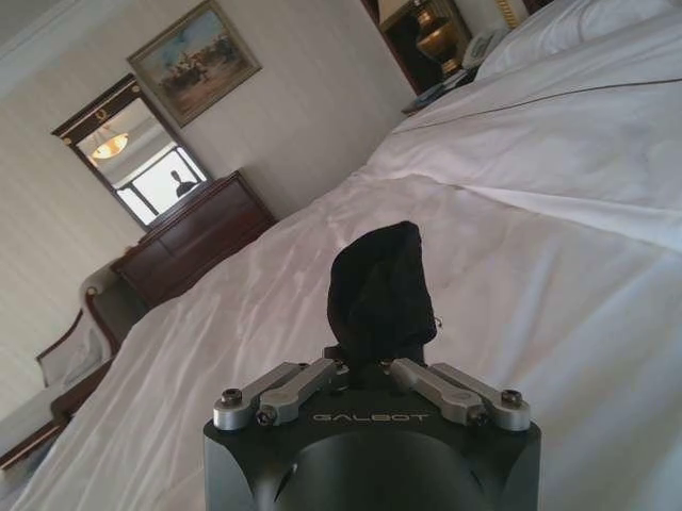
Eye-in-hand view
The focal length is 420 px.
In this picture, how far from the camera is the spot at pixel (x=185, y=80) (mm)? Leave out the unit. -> 3191
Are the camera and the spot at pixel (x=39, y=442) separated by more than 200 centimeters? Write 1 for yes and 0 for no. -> 1
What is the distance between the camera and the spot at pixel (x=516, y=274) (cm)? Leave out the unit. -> 44.8
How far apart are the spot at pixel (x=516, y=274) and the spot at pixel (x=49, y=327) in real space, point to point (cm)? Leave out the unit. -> 399.2
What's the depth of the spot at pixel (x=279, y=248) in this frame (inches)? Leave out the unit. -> 51.0
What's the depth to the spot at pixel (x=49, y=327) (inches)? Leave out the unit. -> 135.7
